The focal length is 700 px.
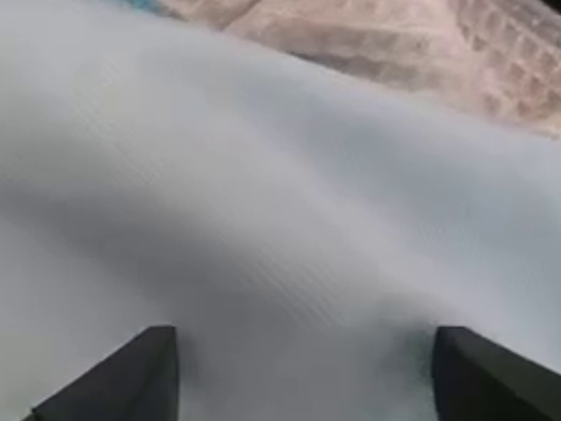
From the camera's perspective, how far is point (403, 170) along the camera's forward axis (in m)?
0.121

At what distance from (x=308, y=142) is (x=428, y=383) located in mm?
45

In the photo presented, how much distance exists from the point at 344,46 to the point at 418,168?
0.114 feet

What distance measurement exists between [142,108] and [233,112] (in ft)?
0.049

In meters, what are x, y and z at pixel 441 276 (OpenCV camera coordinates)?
(0.028, 0.011, 0.121)

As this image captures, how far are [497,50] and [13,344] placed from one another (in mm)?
127

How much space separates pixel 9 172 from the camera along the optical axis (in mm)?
112

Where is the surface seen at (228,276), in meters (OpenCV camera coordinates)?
(-0.009, 0.011, 0.111)

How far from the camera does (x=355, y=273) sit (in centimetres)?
11.3

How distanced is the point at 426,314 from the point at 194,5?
0.263ft

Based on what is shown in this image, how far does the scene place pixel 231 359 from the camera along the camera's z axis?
0.115 m

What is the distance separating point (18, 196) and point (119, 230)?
18 mm

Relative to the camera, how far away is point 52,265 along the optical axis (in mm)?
117

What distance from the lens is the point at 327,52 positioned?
142 millimetres

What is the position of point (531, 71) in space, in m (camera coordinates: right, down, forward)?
(0.061, -0.034, 0.174)

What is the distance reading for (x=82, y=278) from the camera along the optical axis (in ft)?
0.382

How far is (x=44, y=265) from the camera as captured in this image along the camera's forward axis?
0.117 metres

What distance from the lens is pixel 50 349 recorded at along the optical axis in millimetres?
119
